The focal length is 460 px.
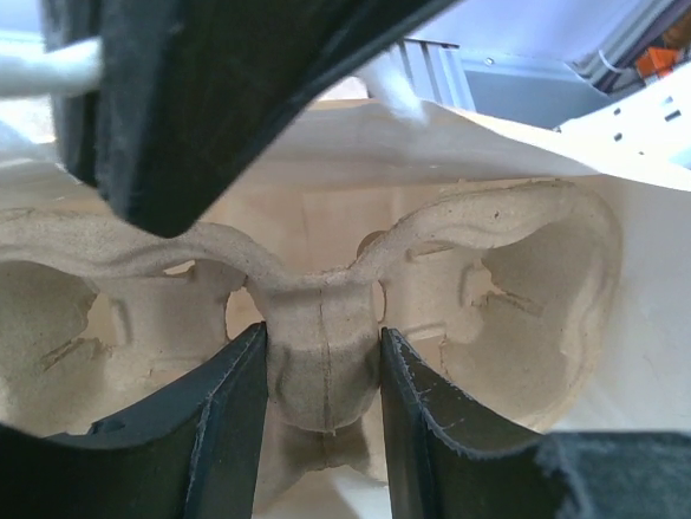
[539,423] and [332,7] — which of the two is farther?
[539,423]

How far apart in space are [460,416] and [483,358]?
0.378ft

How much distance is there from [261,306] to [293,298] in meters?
0.011

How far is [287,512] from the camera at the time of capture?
0.534 ft

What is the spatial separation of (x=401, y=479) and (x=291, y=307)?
0.056 meters

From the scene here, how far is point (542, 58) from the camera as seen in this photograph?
60.9cm

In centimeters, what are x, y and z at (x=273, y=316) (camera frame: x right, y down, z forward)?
(-2.0, 1.6, 13.0)

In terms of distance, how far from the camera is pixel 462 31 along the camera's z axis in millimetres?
561

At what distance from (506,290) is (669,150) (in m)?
0.166

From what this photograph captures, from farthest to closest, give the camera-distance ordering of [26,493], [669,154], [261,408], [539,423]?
[669,154]
[539,423]
[261,408]
[26,493]

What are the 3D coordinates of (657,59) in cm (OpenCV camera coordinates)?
(40.8, -26.1, 59.3)

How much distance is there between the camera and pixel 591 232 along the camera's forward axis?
0.477 ft

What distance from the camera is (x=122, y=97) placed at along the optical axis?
0.046 meters

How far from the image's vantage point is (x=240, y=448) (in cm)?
9.8

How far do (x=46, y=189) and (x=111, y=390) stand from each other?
0.077 meters

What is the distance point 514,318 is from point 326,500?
0.099 meters

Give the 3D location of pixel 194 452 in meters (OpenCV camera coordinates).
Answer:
(-0.023, 0.029, 0.069)

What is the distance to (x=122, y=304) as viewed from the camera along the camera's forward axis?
0.144 meters

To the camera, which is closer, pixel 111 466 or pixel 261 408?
pixel 111 466

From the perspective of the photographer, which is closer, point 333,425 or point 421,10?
point 421,10

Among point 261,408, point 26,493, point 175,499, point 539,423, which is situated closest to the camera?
point 26,493

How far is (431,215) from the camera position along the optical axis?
0.127 meters

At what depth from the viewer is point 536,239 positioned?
0.166 metres
